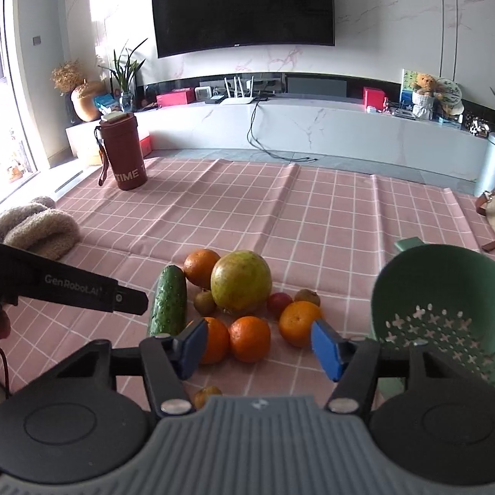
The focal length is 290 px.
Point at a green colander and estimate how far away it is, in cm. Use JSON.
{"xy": [452, 298], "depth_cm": 26.3}
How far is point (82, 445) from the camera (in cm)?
3.8
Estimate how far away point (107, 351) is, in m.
0.08
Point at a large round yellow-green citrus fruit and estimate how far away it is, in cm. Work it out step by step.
Position in the image: (240, 281)
Edge pixels: (228, 253), (252, 310)
Span in pixels = sqrt((252 - 228)**2 + (310 - 253)**2) = 62 px
Physical span ~ 6.0 cm
Depth = focal length * physical span / span in pixels = 290 * 6.0 / 62 = 28.1 cm
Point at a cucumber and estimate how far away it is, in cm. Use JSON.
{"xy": [168, 312], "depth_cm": 26.4}
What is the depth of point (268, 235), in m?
0.40
